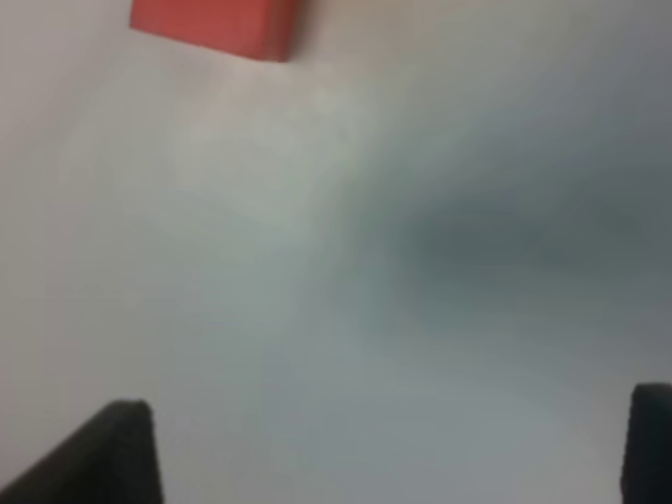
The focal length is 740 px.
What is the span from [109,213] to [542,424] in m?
0.18

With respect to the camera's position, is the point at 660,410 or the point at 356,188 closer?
the point at 660,410

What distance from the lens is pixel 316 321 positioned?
0.27m

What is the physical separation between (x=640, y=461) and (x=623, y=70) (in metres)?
0.17

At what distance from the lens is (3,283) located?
289mm

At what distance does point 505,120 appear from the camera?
0.815 feet

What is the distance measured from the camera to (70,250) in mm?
283

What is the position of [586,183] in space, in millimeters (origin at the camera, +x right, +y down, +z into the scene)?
(85, -23, 248)

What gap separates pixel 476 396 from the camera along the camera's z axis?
27.1cm

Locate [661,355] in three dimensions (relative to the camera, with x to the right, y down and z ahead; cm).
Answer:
(11.4, 3.6, 25.9)

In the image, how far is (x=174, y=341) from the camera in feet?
0.93

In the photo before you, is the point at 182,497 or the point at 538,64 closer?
the point at 538,64

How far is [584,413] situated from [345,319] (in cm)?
9.2

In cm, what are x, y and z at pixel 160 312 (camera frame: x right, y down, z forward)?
(-6.6, 2.3, 28.2)

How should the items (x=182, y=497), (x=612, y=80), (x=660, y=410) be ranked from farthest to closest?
1. (x=182, y=497)
2. (x=612, y=80)
3. (x=660, y=410)

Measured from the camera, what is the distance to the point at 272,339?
0.911 feet

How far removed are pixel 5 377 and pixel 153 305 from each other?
0.221ft

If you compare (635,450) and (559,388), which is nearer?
(635,450)

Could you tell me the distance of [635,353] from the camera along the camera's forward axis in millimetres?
260

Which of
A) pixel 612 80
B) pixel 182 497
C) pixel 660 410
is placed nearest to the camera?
pixel 660 410

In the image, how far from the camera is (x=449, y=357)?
0.884ft

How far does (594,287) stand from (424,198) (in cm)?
6.6

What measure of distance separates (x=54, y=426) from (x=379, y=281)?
0.14 m
